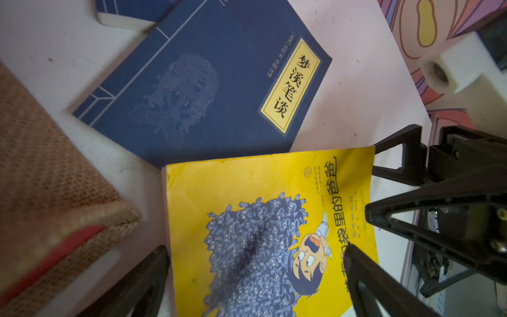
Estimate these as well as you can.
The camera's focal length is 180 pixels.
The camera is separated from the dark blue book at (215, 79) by 131 millimetres.
